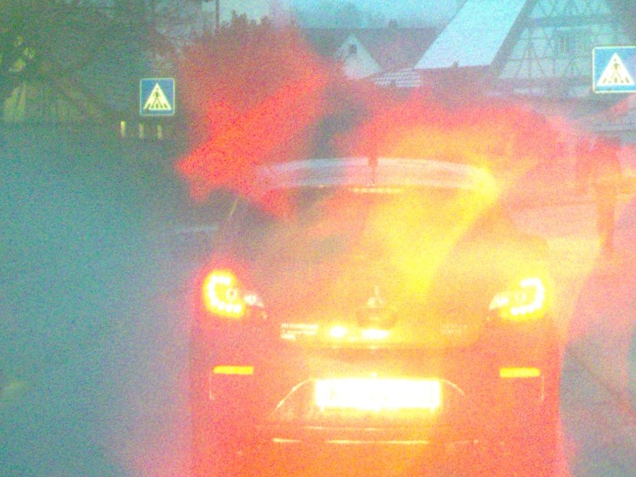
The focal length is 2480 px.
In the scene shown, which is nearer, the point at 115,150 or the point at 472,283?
the point at 472,283

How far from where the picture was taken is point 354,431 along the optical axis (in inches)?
396

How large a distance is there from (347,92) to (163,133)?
9755 millimetres

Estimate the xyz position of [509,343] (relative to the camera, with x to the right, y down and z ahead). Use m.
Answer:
(0.78, 0.43, 10.14)

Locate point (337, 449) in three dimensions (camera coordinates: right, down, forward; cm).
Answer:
(8, 84, 1004)

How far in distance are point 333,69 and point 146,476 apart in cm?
5054

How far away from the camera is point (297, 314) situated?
10155mm

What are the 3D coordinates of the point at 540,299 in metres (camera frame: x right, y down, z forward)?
(0.91, 0.25, 10.22)

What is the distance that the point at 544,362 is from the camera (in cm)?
1013

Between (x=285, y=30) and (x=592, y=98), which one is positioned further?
(x=285, y=30)

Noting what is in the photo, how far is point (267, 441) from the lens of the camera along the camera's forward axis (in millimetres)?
10059

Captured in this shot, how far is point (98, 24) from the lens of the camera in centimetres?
5031

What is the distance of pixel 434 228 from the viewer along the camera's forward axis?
10.1 meters

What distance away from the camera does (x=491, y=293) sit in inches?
399

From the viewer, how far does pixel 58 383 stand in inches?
392

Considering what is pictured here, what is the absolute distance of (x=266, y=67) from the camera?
166 ft

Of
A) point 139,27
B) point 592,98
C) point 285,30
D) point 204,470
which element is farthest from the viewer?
point 285,30

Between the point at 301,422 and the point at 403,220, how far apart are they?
92cm

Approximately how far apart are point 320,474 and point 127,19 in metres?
40.9

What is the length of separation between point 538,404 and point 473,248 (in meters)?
0.68

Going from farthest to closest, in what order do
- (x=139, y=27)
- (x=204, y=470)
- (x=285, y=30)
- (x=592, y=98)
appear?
(x=285, y=30), (x=139, y=27), (x=592, y=98), (x=204, y=470)

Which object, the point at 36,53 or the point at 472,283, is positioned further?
the point at 36,53

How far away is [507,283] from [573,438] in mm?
684
